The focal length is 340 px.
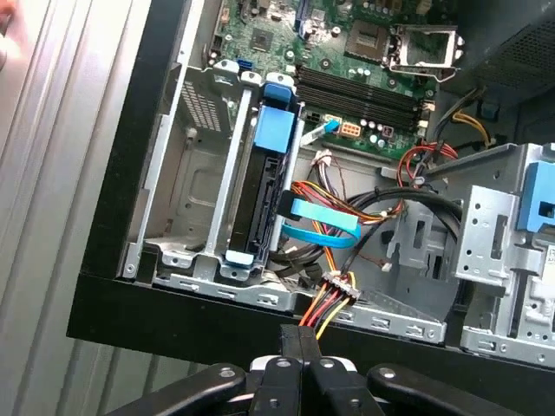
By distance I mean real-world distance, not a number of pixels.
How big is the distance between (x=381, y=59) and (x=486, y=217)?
233 mm

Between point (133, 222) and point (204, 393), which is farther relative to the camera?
point (133, 222)

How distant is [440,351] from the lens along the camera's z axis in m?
0.206

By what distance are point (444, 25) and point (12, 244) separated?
0.516 m

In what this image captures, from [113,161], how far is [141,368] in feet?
0.868

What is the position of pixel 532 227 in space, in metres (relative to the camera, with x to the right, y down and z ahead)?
(0.164, 0.010, 0.218)

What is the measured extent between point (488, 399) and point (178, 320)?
193 mm

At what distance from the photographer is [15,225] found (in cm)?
35.6

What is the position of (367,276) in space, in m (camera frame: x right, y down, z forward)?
(0.101, 0.072, 0.383)

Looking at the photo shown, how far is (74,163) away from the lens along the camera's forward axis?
365mm

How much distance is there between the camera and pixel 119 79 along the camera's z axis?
1.226 ft

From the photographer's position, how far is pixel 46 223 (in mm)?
360

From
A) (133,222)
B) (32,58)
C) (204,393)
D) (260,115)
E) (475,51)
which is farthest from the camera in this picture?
(32,58)

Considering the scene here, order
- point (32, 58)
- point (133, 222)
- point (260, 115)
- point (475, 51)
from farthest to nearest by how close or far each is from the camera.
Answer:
1. point (32, 58)
2. point (475, 51)
3. point (260, 115)
4. point (133, 222)

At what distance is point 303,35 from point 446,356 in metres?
0.333

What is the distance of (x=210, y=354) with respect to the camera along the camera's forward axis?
19.4 cm

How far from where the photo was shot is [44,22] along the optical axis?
0.368 metres

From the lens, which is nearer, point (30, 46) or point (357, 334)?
point (357, 334)

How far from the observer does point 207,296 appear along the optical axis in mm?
203

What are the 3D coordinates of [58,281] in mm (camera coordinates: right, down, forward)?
(-231, 73, 359)

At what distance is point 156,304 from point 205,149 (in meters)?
0.218

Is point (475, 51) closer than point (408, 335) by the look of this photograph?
No

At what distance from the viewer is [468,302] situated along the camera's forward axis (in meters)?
0.235
